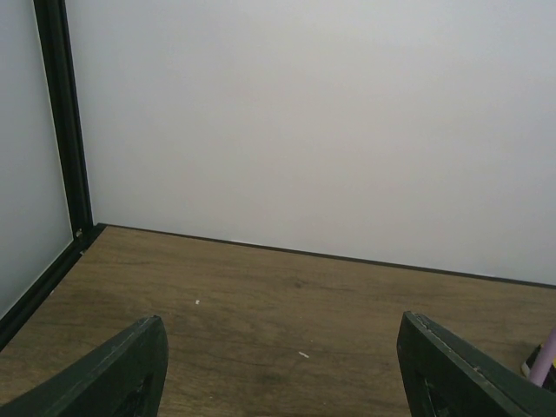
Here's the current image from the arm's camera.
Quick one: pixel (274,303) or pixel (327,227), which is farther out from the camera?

pixel (327,227)

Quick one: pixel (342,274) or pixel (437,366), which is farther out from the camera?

pixel (342,274)

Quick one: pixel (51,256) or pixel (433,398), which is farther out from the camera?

pixel (51,256)

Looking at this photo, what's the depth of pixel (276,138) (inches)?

23.9 inches

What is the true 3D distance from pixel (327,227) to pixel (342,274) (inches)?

4.0 inches

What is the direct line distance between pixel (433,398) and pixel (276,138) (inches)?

22.0 inches

